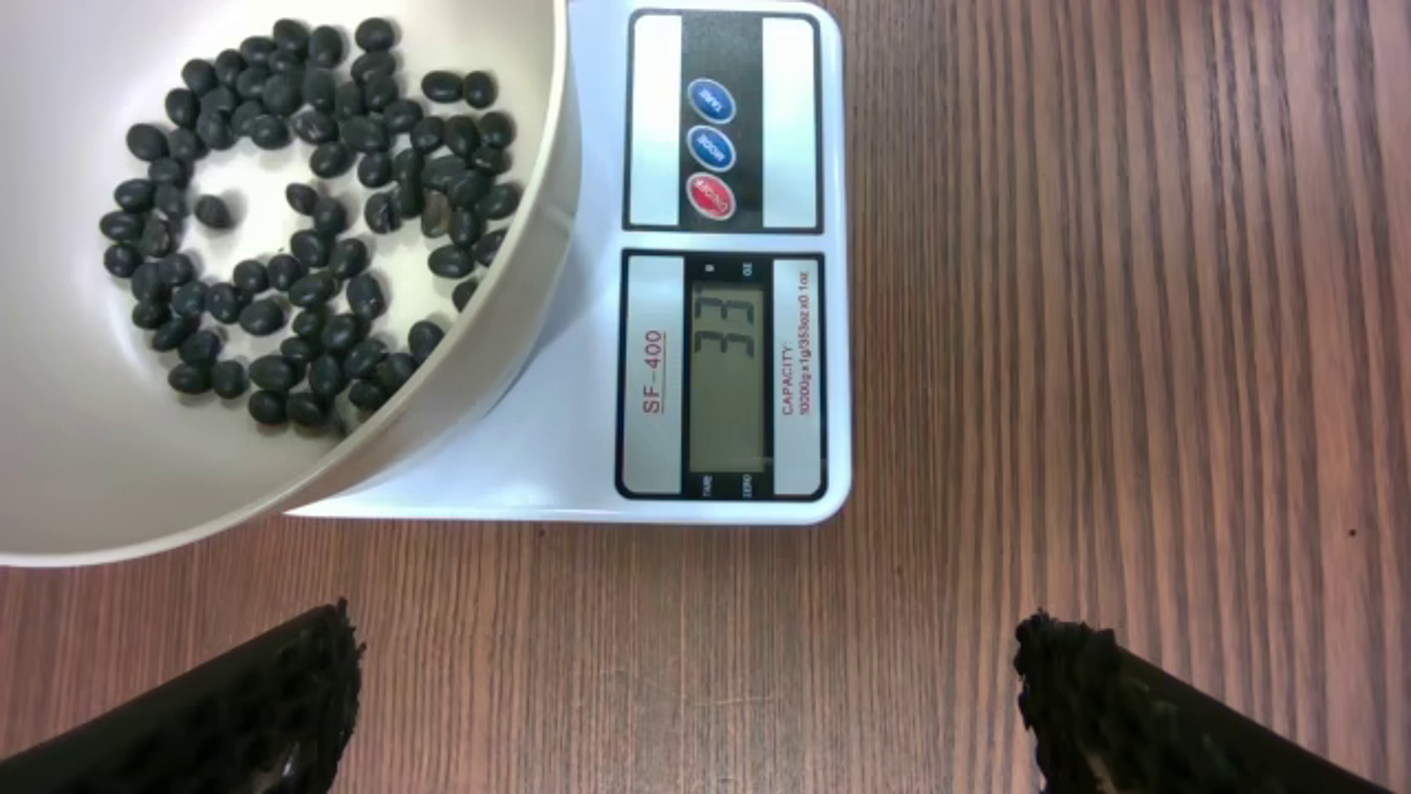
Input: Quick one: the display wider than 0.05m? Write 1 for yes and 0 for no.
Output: 0
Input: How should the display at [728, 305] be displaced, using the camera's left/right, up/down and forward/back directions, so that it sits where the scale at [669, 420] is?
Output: 0.016m left / 0.031m down / 0.005m back
